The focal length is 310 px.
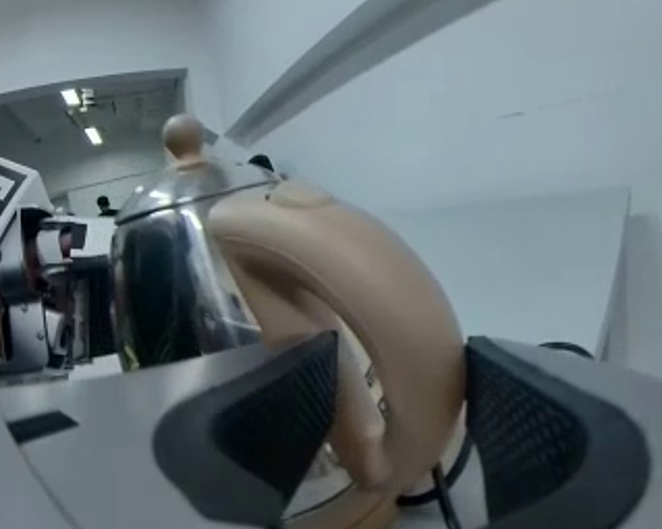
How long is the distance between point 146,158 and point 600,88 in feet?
15.862

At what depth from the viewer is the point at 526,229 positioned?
527 millimetres

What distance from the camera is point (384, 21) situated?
0.862 metres

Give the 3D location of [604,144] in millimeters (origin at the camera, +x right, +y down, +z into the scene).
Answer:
(641, -251, 522)

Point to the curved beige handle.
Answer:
[368, 285]

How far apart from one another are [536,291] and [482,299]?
2.63 inches

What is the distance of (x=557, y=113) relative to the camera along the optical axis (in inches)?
22.89

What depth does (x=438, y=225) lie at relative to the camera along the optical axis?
755 mm

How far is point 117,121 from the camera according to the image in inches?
147.64

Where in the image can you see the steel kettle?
[173, 270]

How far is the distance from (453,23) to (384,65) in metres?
0.319

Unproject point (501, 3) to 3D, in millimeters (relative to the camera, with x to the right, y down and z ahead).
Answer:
(426, -668, 545)

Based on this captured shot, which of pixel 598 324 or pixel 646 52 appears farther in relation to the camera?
pixel 646 52

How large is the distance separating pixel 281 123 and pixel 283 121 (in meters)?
0.036

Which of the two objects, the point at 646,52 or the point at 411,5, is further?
the point at 411,5

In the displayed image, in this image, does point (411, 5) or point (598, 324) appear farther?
point (411, 5)

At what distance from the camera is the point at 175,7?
1.899 m

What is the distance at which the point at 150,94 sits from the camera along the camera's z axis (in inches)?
150.53

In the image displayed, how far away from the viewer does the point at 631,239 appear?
0.564 m
